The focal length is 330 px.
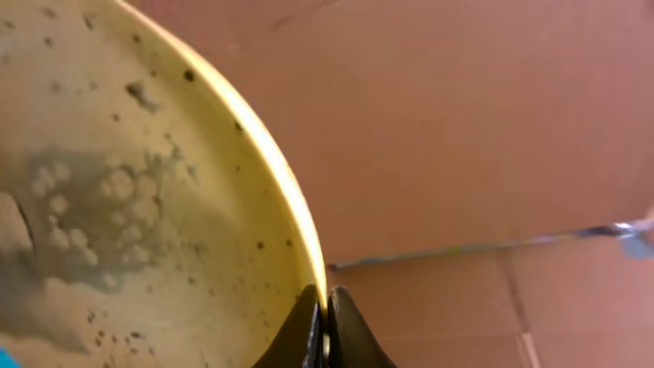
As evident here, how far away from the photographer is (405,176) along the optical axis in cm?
61.6

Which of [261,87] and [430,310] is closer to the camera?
[261,87]

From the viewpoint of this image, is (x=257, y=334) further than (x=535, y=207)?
No

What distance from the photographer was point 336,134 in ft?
1.832

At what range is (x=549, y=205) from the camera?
0.654 metres

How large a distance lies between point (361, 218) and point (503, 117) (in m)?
0.344

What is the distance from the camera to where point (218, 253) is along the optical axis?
11.3 centimetres

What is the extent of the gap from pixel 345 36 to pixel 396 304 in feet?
2.009

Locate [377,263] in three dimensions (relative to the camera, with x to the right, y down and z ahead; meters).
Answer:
(0.137, 0.206, 0.848)

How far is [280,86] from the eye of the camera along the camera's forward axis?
1.614 feet

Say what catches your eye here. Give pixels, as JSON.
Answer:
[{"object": "yellow-green plate", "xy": [134, 204]}]

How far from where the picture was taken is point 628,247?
666mm

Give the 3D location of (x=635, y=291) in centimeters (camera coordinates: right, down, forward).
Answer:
(59.3, 20.8, 62.7)

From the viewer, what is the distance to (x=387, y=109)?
51.3cm

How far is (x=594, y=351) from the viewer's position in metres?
0.604

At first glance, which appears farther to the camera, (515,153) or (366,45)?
(515,153)

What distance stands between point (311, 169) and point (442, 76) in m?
0.279

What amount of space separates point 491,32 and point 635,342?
24.21 inches
